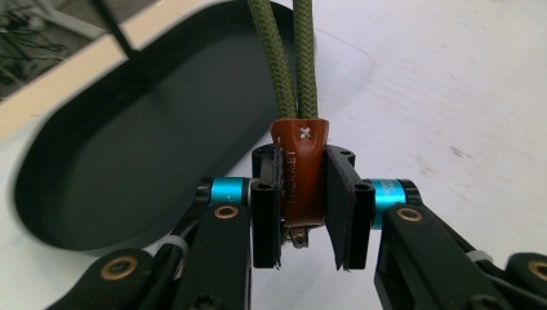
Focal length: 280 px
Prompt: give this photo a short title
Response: gripper holding a corded leather piece

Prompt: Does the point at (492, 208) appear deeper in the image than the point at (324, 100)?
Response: no

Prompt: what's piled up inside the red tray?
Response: the tray is actually black, and it looks empty.

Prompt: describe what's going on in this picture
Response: a black two-fingered gripper with blue metallic parts is holding a brown leather piece attached to a green braided cord. behind it, a dark oval tray sits on a pale tabletop. some cables and part of the floor show in the top left corner.

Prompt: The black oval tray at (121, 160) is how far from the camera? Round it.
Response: 10 inches

